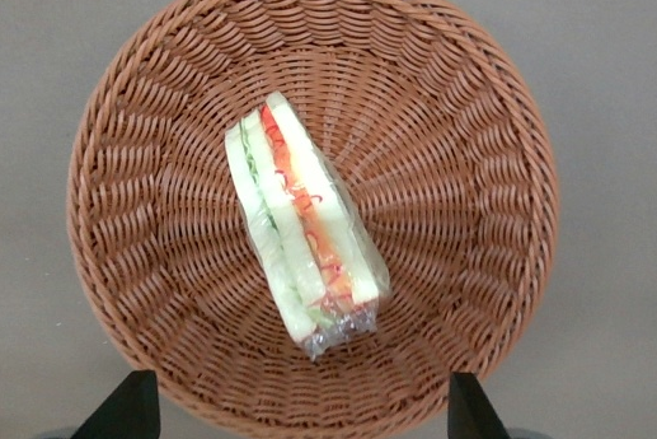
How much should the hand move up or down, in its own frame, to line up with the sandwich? Up 3.2 cm.
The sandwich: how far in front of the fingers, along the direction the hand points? Approximately 8.6 cm.
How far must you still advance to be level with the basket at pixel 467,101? Approximately 15.8 cm.
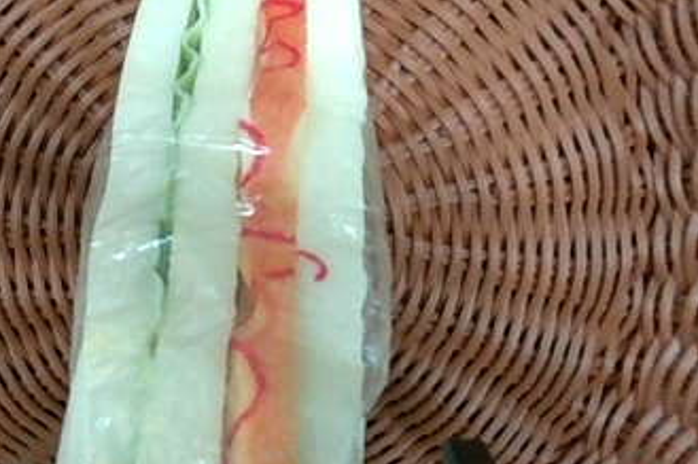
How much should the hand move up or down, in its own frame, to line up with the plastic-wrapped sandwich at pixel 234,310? Up 3.6 cm.
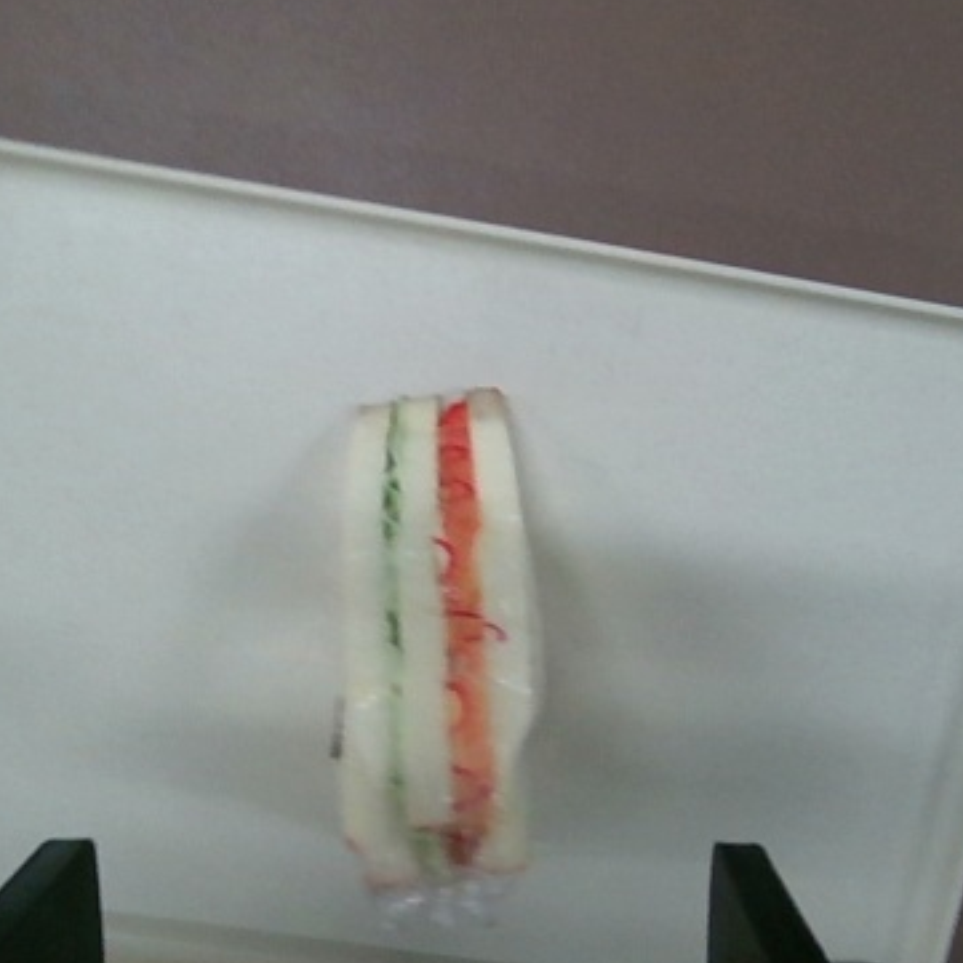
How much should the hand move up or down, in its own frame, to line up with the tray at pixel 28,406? Up 6.2 cm.
